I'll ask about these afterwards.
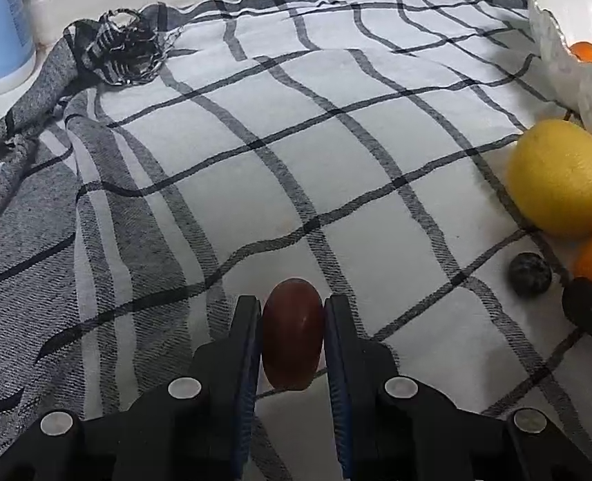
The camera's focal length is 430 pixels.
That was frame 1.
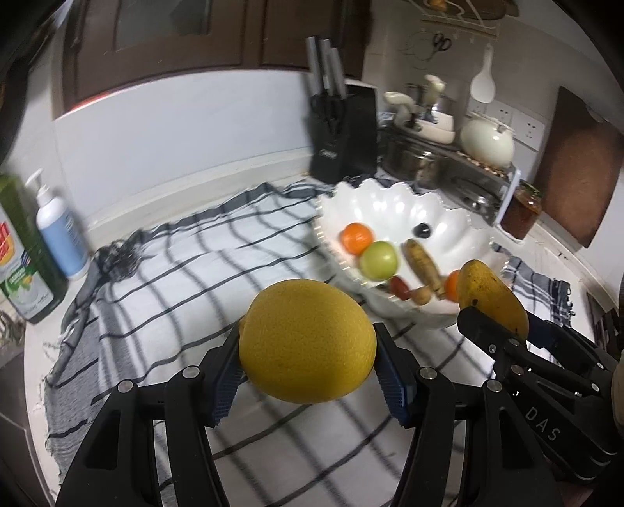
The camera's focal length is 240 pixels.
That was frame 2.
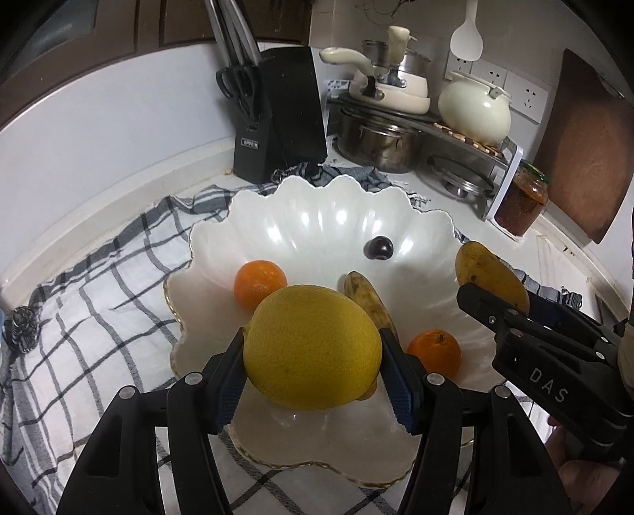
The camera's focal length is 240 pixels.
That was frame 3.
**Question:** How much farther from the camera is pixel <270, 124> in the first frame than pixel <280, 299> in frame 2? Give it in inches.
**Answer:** 5.6

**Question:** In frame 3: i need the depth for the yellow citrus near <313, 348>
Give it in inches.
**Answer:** 3.2

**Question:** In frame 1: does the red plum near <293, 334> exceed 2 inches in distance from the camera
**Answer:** yes

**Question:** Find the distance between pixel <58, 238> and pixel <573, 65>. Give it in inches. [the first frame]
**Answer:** 11.8

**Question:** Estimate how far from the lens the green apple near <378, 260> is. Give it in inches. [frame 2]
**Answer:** 10.7

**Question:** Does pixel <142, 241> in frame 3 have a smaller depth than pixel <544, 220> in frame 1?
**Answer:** no

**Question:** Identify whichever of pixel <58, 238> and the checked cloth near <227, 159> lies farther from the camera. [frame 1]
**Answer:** checked cloth near <227, 159>

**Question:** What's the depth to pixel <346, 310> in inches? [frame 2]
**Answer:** 3.6

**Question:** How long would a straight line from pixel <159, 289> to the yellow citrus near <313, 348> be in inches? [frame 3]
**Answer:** 8.7

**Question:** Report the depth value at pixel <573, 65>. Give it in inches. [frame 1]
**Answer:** 7.9

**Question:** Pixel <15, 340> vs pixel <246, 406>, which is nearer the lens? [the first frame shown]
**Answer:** pixel <246, 406>

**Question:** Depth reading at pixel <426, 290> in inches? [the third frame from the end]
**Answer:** 6.9

